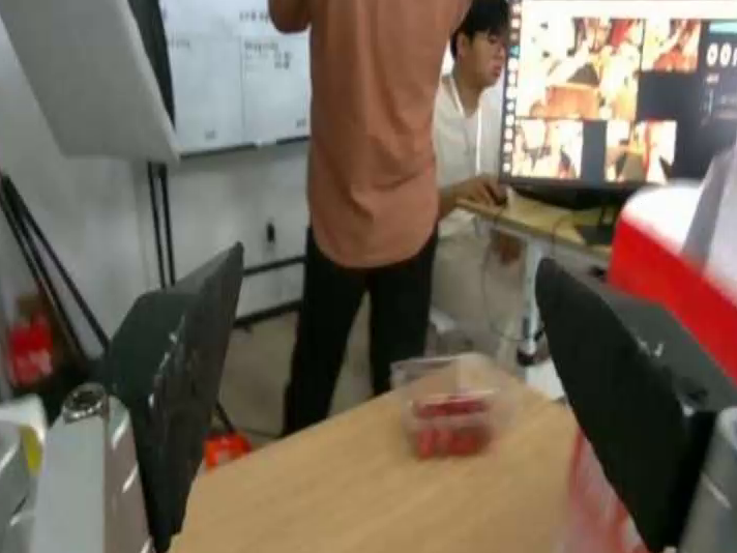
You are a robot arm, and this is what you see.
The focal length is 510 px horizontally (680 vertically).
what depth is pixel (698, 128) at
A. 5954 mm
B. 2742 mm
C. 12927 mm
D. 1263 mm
D
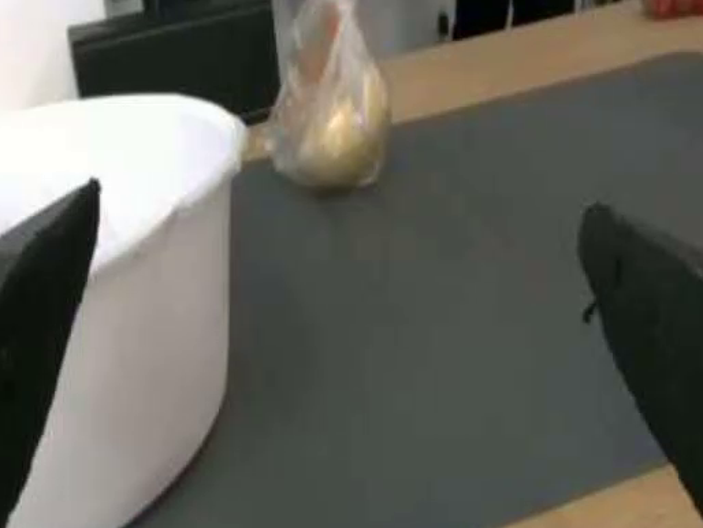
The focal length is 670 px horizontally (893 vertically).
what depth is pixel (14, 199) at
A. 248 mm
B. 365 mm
B
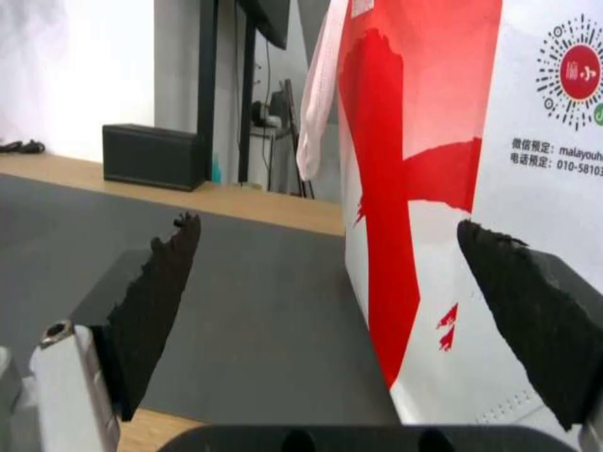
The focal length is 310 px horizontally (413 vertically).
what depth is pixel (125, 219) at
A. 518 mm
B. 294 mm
A
